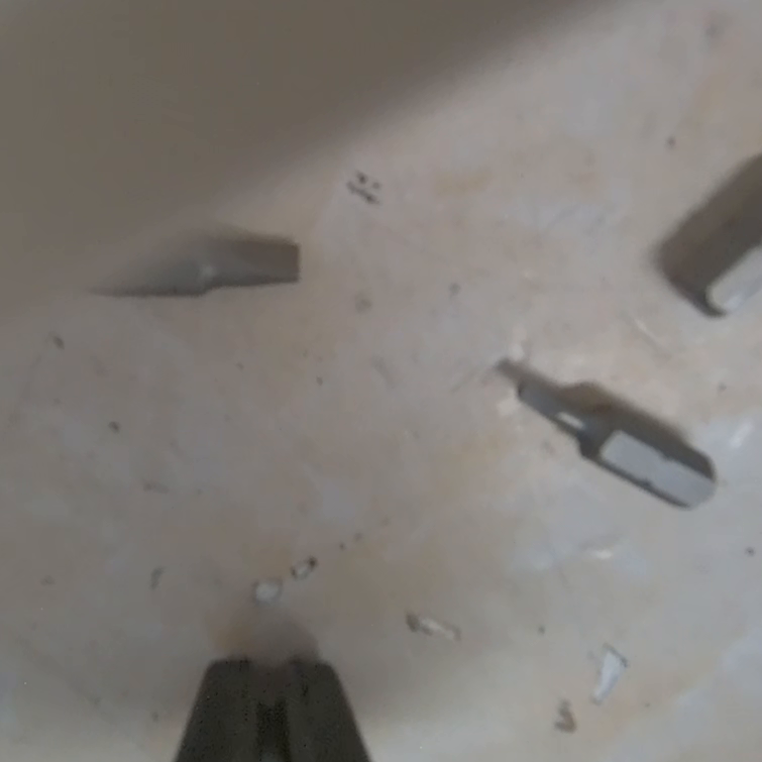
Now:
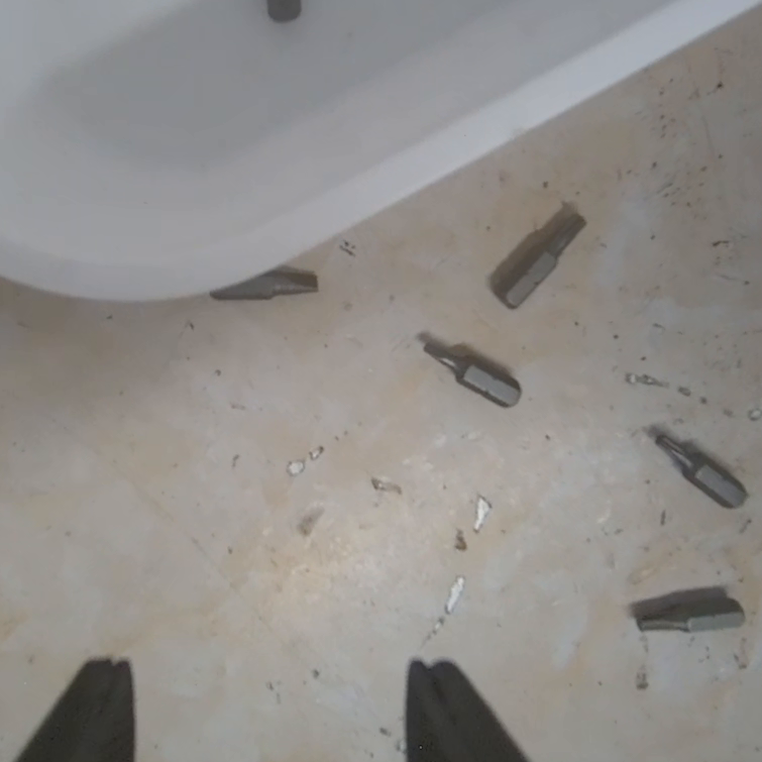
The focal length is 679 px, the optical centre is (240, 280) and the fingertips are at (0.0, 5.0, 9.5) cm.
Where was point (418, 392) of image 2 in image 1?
[500, 468]
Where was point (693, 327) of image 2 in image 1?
out of view
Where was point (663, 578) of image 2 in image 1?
out of view
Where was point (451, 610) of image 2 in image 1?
out of view
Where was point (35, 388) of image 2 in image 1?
out of view
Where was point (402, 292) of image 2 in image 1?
[476, 277]
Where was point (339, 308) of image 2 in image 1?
[346, 309]
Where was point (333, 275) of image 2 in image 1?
[333, 243]
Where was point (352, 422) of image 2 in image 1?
[371, 518]
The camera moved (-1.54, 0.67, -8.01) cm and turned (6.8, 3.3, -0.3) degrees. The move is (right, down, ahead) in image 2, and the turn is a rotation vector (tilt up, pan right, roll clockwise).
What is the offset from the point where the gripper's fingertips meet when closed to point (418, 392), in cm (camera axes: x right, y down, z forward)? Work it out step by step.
Match in image 1: (500, 468)
Lens distortion: small
Without the rotation = (500, 468) rotated by (-6.8, -3.3, 0.3) degrees = (464, 555)
Shift in y = 555 - 392 = 163 px
Pixels from centre = 555 - 280 = 275 px
Depth = (focal length · move down - pixels from centre · move ahead) / shift = (679 · 0.67 - 275 · (-8.01)) / 163 = (454.93 - (-2202.75)) / 163 = 2657.68 / 163 = 16.3 cm
Right of the camera ≈ 4.3 cm
Down from the camera ≈ 2.5 cm
Offset = (right, down, depth) - fingertips = (4.3, 2.5, 16.3) - (0.0, 5.0, 9.5) = (4.3, -2.5, 6.8) cm
Would closing now pinch that exact spot? no
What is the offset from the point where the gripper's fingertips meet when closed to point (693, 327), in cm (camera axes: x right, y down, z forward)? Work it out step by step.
Match in image 1: out of view, so can't triangulate
Depth by eye ≈ 15.9 cm
Right of the camera = (x - centre x) · depth / focal length = (693 - 240) · 15.9 / 679 = 10.6 cm
Down from the camera = (y - centre y) · depth / focal length = (327 - 280) · 15.9 / 679 = 1.1 cm
Offset = (right, down, depth) - fingertips = (10.6, 1.1, 15.9) - (0.0, 5.0, 9.5) = (10.6, -3.9, 6.4) cm
Would closing now pinch that exact spot? no
